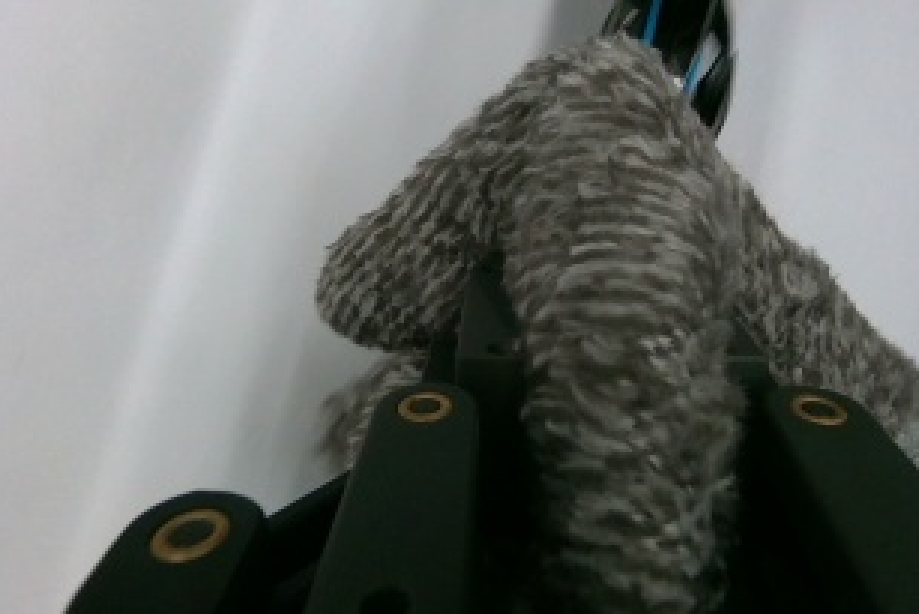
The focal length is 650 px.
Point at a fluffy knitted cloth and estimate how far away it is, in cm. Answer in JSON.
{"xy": [609, 274], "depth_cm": 7.3}
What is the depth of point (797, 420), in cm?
6.9
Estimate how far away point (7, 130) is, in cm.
19.2
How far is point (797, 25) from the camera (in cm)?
21.2
